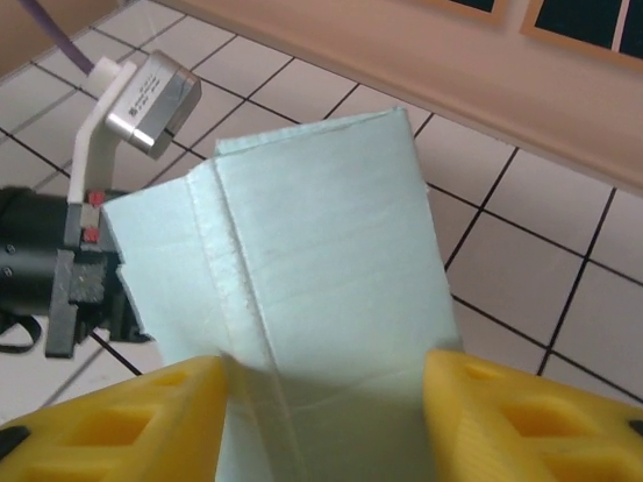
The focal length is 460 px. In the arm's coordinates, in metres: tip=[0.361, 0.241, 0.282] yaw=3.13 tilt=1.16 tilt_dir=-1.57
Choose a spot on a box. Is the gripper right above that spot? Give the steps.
Box: at (313, 239)
Going straight down, the gripper lands at: (322, 377)
Error right in the picture ≈ 0.000 m
Error up in the picture ≈ 0.016 m
Picture right, in the arm's axes = (cos(yaw), sin(yaw)) = (cos(3.13), sin(3.13)) = (-1.000, 0.012)
Picture up, in the arm's axes = (-sin(yaw), cos(yaw)) = (-0.012, -1.000)
Move = error right * picture right + error up * picture up = 0.000 * (-1.000, 0.012) + 0.016 * (-0.012, -1.000) = (0.000, -0.016) m
Target = tip + move = (0.361, 0.241) + (0.000, -0.016) = (0.361, 0.225) m
Distance to move = sqrt(0.000^2 + (-0.016)^2) = 0.016 m
Lined up (within 0.02 m)? 0.016 < 0.02, so yes
